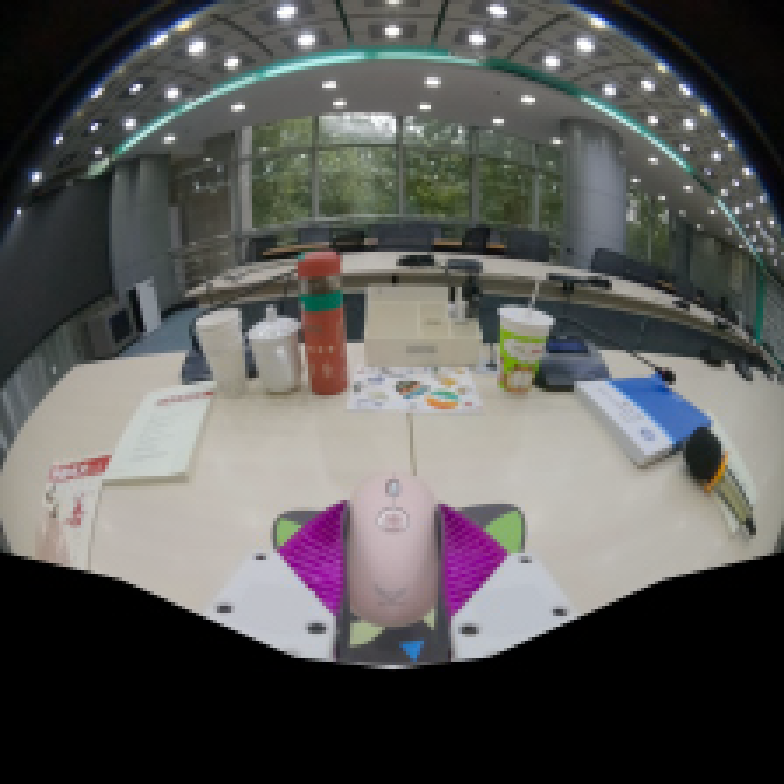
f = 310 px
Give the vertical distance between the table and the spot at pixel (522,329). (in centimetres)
11.9 centimeters
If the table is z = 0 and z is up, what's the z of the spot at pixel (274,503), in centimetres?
0.0 centimeters
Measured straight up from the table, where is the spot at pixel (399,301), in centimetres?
9.6 centimeters
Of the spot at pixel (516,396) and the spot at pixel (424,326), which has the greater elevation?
the spot at pixel (424,326)
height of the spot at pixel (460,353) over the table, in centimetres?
2.4 centimeters
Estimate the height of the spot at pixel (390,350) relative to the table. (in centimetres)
3.1 centimeters
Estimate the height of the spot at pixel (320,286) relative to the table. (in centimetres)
17.4 centimeters
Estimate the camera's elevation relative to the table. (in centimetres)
26.6 centimeters
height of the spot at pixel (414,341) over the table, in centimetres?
4.8 centimeters
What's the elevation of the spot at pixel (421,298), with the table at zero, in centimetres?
10.0 centimeters
